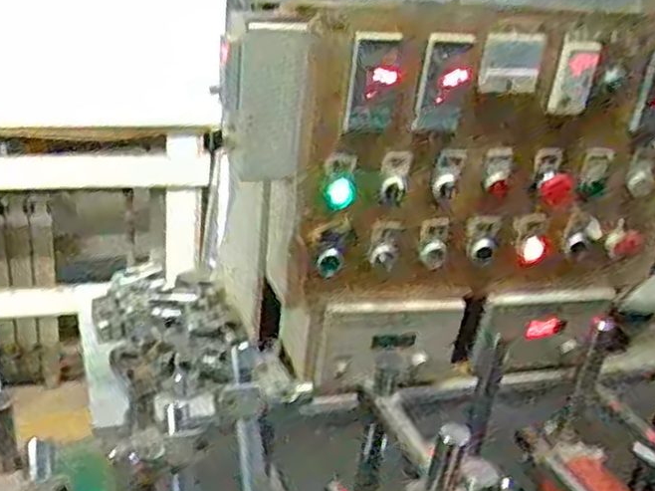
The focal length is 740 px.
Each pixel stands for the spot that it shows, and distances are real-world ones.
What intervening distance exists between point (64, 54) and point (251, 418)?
1.65 m

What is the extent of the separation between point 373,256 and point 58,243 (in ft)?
5.67

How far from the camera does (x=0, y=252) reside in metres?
2.23

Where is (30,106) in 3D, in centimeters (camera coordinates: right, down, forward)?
(-86.6, -40.9, 211.7)

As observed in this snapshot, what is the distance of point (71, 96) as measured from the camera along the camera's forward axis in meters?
2.10

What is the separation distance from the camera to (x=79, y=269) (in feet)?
7.87

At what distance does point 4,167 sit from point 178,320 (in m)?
1.40

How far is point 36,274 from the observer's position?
2.35 m

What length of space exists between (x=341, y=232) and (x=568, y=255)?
1.018ft

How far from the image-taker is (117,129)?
6.924ft

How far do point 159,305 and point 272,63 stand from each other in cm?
44.8

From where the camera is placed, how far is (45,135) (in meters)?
2.12

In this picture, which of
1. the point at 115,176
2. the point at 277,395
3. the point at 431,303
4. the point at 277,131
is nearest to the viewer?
the point at 277,395

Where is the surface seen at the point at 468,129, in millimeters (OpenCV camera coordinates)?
(155, -127, 860)

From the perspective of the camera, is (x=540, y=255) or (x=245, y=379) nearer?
(x=245, y=379)

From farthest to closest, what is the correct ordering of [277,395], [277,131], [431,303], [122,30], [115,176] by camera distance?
[115,176] > [122,30] > [431,303] > [277,131] > [277,395]

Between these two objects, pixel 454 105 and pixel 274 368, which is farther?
pixel 454 105

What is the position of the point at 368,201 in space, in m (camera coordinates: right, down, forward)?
(0.045, -0.048, 0.842)

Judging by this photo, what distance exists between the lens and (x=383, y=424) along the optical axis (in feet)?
2.69

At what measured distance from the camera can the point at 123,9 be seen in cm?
194.3

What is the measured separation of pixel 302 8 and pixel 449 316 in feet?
1.37

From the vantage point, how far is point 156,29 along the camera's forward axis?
6.354ft
